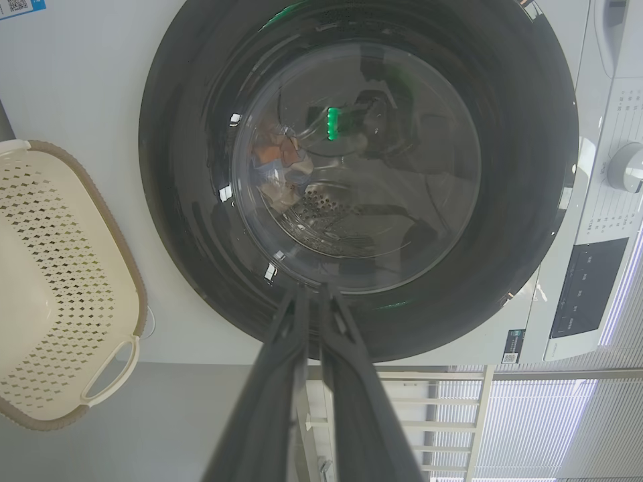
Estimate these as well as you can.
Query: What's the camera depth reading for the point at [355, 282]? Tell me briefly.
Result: The range from the camera to the point at [355, 282] is 44.6 cm.
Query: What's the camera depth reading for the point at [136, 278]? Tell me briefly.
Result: The range from the camera to the point at [136, 278] is 48.7 cm.
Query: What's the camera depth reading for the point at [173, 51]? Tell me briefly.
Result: The range from the camera to the point at [173, 51] is 33.8 cm.
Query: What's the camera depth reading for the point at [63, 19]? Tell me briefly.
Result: The range from the camera to the point at [63, 19] is 36.6 cm.
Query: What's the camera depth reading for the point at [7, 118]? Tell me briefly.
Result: The range from the camera to the point at [7, 118] is 42.0 cm.
